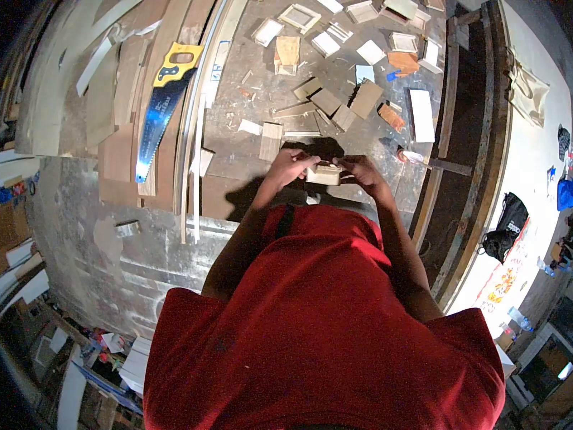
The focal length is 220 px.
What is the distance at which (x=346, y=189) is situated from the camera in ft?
2.01

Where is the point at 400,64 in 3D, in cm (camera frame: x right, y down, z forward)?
(32.3, -44.9, 47.8)

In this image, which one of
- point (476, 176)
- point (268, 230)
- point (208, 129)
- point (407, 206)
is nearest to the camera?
point (268, 230)

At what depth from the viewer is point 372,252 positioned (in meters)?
0.38

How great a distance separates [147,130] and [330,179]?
493mm

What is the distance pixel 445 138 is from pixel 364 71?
0.94 m

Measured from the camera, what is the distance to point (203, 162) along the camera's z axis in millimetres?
559

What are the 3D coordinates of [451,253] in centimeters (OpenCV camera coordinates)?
(83.6, 19.9, 89.0)

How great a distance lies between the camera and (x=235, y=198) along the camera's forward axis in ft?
2.01

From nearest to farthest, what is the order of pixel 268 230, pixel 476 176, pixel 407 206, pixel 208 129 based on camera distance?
pixel 268 230 < pixel 208 129 < pixel 407 206 < pixel 476 176

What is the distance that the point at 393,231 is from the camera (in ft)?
1.37

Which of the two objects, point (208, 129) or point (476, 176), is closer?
point (208, 129)

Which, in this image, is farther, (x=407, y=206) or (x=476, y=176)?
(x=476, y=176)

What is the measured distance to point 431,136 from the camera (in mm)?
532

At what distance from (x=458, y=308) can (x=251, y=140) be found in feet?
3.92

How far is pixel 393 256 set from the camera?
1.330 ft

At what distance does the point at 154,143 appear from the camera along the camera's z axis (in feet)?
1.61

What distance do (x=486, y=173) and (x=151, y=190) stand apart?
4.243 ft

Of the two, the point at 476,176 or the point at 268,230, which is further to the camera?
the point at 476,176

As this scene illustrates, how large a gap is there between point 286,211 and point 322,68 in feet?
1.31

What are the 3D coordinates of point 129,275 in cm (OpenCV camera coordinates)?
(-117.1, 43.8, 128.7)

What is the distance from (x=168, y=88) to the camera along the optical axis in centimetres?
44.4

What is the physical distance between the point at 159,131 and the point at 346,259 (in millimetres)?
538
